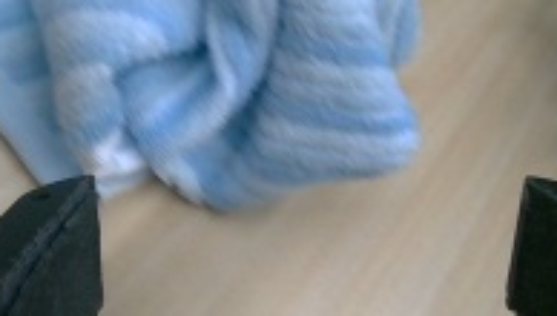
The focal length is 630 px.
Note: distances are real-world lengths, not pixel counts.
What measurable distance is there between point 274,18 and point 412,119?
1.94 inches

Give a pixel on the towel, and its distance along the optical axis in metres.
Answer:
(190, 18), 0.170 metres

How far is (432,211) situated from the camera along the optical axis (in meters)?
0.241

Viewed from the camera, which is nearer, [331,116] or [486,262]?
[331,116]

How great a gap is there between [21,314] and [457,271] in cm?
19.1

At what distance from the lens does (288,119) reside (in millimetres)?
173

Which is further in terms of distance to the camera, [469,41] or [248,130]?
[469,41]

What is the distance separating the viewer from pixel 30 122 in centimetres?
17.7

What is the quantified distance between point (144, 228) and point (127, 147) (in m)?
0.025

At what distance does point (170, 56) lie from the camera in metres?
0.170

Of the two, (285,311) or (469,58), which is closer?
(285,311)

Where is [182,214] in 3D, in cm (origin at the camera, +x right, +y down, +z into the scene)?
(-3.0, 1.7, 19.1)

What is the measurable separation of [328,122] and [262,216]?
0.047 m

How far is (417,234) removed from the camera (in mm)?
232

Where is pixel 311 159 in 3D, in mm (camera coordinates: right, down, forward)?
(9, 1, 177)

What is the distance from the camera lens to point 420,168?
0.818ft

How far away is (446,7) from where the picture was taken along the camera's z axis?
311mm

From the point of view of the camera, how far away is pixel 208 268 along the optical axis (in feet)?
0.612
